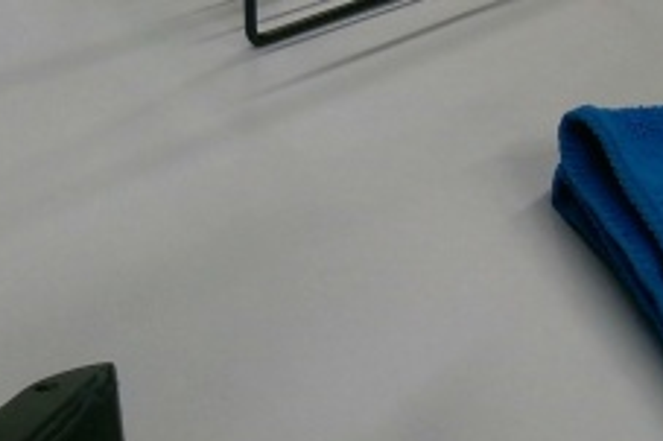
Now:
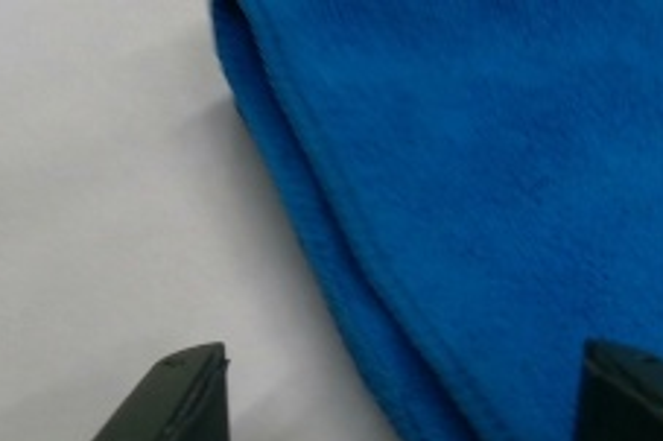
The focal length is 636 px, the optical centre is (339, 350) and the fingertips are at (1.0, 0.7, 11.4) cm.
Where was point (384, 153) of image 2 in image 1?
out of view
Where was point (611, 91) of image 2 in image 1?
out of view
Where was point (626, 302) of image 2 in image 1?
out of view
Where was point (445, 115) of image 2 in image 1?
out of view
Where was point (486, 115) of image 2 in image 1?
out of view
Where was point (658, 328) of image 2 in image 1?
out of view
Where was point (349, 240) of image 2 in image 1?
out of view
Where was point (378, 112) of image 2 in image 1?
out of view
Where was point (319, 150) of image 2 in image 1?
[661, 229]
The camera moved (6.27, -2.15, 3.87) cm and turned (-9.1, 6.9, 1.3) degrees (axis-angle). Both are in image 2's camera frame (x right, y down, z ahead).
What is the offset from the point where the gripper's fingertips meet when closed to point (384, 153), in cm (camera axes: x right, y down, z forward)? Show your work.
In image 1: out of view, so can't triangulate
Depth by eye ≈ 13.7 cm
Right of the camera = (x - centre x) * depth / focal length = (384 - 339) * 13.7 / 636 = 1.0 cm
Down from the camera = (y - centre y) * depth / focal length = (153 - 350) * 13.7 / 636 = -4.2 cm
From the fingertips = (right, down, depth) - fingertips = (1.0, -4.2, 13.7) - (1.0, 0.7, 11.4) = (0.0, -4.9, 2.3) cm
Between the fingers? no
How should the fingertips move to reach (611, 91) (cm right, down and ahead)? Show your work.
In image 1: out of view, so can't triangulate
Depth by eye ≈ 17.3 cm
Right of the camera = (x - centre x) * depth / focal length = (611 - 339) * 17.3 / 636 = 7.4 cm
Down from the camera = (y - centre y) * depth / focal length = (91 - 350) * 17.3 / 636 = -7.0 cm
From the fingertips = (right, down, depth) - fingertips = (7.4, -7.0, 17.3) - (1.0, 0.7, 11.4) = (6.4, -7.7, 5.9) cm
Between the fingers? no
